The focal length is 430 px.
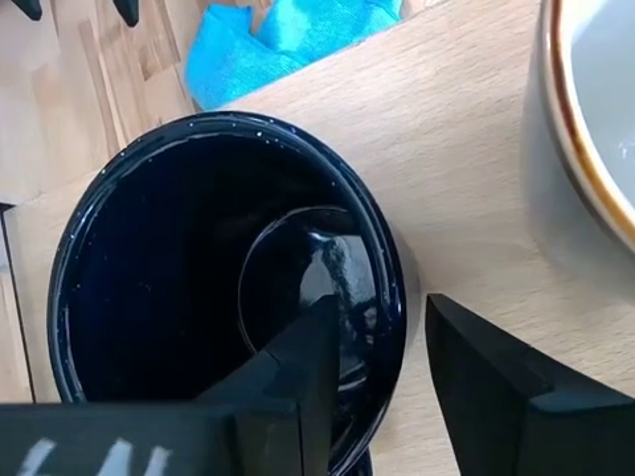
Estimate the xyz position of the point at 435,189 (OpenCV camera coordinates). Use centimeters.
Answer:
(5.2, -2.1, 18.3)

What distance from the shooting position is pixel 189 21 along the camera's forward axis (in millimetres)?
413

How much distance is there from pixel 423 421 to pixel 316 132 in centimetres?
13.8

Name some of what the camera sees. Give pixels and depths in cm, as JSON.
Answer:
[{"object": "glossy black handled mug", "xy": [226, 277], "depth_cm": 17.7}]

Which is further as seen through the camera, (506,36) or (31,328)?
(31,328)

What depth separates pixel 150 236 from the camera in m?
0.142

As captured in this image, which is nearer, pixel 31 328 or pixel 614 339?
pixel 614 339

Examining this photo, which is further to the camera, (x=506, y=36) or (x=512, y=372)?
(x=506, y=36)

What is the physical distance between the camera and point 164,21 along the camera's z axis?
0.423m

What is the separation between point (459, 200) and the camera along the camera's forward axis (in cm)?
17.9

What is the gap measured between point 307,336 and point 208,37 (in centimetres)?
36.7

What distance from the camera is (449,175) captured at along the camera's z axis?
18.1 centimetres

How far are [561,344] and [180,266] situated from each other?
147mm

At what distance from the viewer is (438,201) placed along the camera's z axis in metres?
0.182

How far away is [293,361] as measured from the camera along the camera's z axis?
0.070m

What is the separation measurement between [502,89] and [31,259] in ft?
0.865

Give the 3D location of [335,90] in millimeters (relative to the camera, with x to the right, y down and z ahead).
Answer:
(9, -71, 205)

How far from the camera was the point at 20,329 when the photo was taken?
0.249 meters
